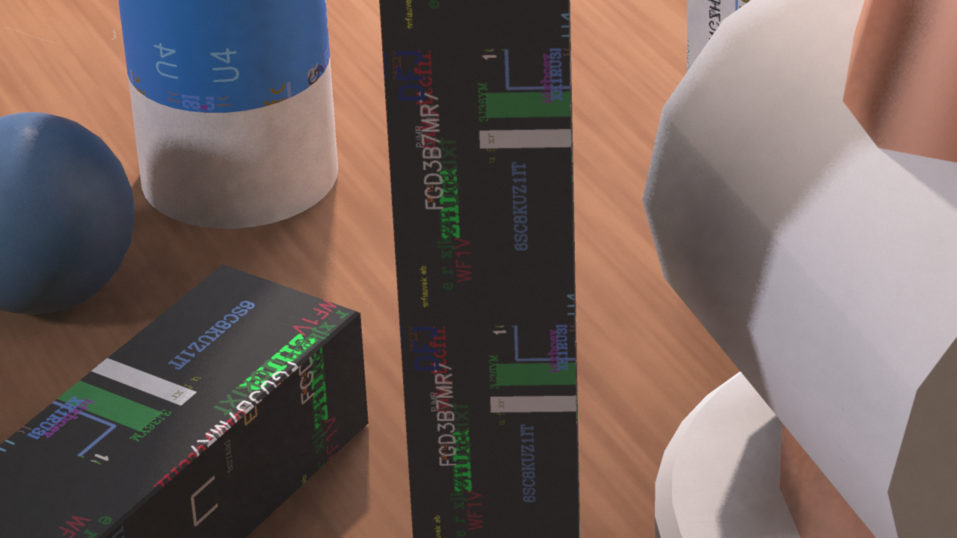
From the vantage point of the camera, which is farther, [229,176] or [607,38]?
[607,38]

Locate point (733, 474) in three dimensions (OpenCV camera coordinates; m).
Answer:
(0.061, 0.049, 0.664)

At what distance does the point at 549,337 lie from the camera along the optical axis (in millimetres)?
603

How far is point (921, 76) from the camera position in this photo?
1.873 ft

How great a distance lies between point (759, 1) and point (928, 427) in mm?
123

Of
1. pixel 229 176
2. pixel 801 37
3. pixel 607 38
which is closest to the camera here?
pixel 801 37

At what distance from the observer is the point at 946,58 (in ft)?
1.856

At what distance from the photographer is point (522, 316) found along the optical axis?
60.0cm

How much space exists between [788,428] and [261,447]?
14.8 centimetres

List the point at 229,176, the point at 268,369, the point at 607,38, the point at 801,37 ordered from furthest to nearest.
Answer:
the point at 607,38, the point at 229,176, the point at 268,369, the point at 801,37

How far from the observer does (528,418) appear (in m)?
0.616

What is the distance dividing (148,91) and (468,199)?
24.5 centimetres

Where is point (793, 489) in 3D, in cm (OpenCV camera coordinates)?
(7.3, 5.1, 64.5)

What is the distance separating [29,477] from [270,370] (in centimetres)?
6.9

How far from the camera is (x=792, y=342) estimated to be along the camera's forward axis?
591mm

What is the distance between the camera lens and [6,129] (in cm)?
76.5

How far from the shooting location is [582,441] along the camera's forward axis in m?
0.733

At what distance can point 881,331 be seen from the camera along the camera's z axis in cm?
56.1

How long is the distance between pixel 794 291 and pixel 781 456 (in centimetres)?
7.5

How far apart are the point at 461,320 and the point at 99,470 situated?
0.117 m

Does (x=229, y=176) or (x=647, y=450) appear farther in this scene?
(x=229, y=176)

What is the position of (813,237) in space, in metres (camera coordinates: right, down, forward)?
(0.071, -0.007, 0.586)
